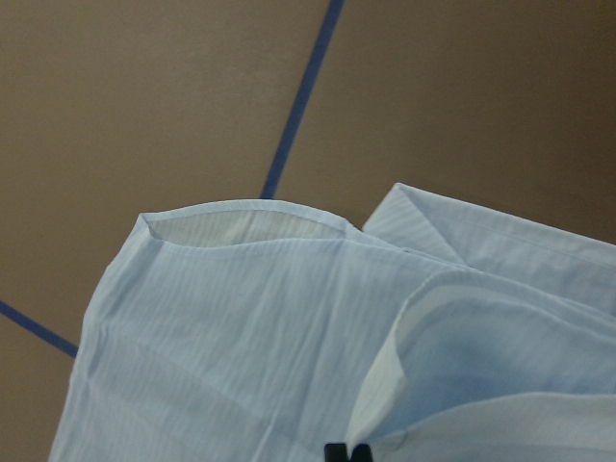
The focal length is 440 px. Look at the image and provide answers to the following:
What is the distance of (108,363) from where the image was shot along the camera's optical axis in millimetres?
345

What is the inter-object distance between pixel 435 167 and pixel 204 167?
0.166m

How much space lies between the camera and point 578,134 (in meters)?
0.255

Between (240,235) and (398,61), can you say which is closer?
(398,61)

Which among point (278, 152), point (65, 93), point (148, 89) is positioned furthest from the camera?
point (65, 93)

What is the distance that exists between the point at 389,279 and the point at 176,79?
0.223 metres

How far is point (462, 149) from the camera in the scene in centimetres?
27.4

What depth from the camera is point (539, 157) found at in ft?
0.857

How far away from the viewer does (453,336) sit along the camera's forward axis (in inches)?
10.11

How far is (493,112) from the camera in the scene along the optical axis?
270 millimetres

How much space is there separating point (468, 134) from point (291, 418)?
215 millimetres

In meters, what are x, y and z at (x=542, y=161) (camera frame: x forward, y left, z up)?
(0.261, -0.137, 0.040)

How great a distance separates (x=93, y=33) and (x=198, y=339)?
0.272 meters

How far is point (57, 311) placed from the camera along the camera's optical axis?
36.6 centimetres

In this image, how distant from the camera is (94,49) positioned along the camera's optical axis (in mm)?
375

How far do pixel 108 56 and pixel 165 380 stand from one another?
0.872 ft

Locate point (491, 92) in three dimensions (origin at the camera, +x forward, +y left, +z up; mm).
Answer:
(271, -111, 83)

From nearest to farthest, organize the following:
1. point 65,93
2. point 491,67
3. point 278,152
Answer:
point 491,67 < point 278,152 < point 65,93

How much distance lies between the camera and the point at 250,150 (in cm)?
31.9

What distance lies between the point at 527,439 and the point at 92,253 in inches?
13.01

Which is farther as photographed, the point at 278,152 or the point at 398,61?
the point at 278,152

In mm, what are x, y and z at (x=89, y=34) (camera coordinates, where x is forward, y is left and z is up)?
(378, 188, 167)

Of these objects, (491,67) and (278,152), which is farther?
(278,152)
